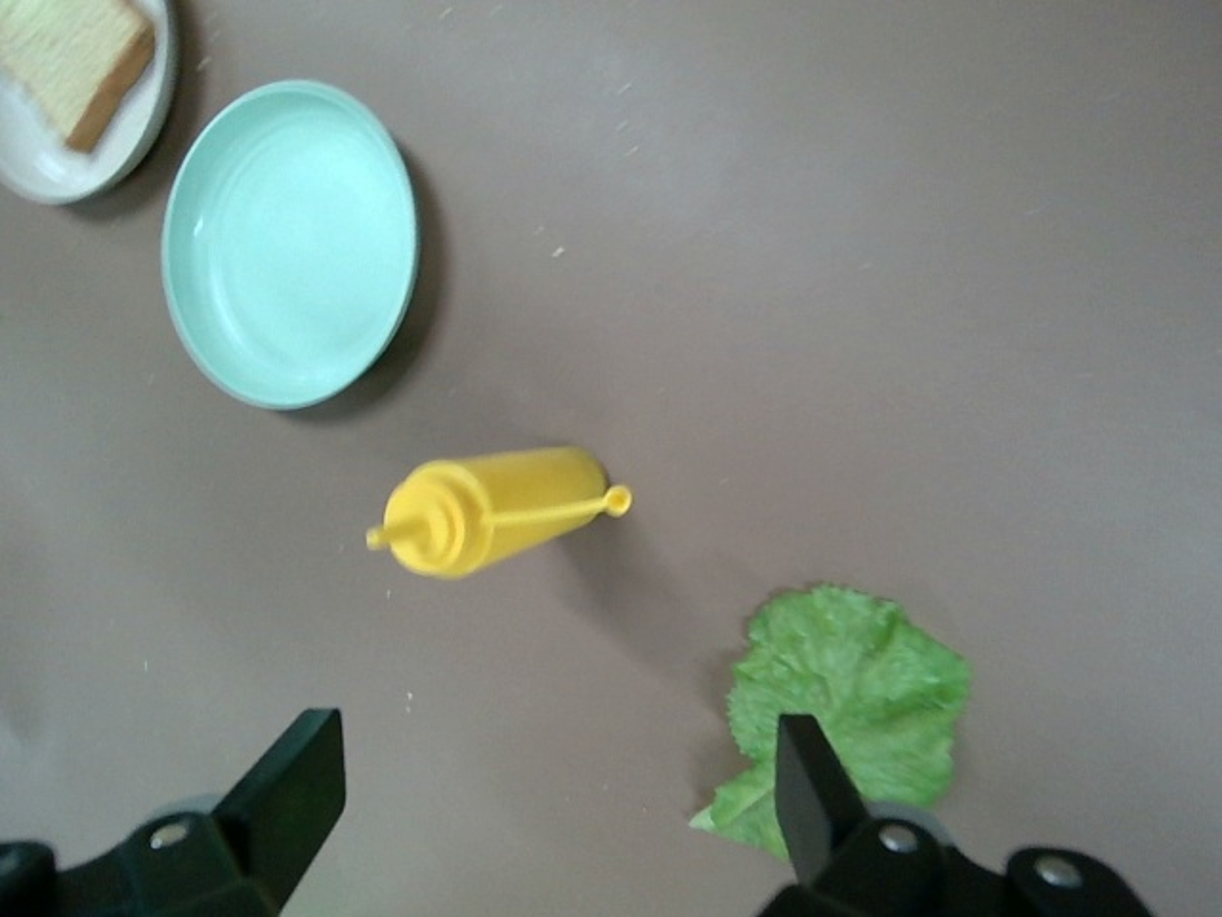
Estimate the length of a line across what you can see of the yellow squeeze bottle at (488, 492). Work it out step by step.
Physical size ≈ 4.5 cm
Edges: (475, 457), (512, 553)
Apparent size = √((512 - 475)² + (553 - 457)²) = 103 px
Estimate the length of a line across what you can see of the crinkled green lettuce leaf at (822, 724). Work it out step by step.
Physical size ≈ 11.1 cm
Edges: (728, 699), (952, 759)
Apparent size = √((952 - 728)² + (759 - 699)²) = 232 px
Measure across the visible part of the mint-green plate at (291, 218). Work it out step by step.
Physical size ≈ 20.0 cm
Edges: (290, 83), (290, 407)
Apparent size = 407 - 83 = 324 px
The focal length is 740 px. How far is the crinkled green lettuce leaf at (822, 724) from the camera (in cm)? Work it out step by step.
Distance = focal length · physical size / apparent size = 740 · 11.1 / 232 = 35.4 cm
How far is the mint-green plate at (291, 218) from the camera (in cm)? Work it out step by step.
Distance = focal length · physical size / apparent size = 740 · 20.0 / 324 = 45.7 cm
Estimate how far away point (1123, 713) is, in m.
0.344
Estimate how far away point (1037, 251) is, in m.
0.345
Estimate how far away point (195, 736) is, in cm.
54.6
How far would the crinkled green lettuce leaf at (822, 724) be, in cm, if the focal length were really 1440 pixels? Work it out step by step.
Distance = focal length · physical size / apparent size = 1440 · 11.1 / 232 = 68.9 cm
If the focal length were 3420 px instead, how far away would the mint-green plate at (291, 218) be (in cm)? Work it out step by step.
Distance = focal length · physical size / apparent size = 3420 · 20.0 / 324 = 211.1 cm
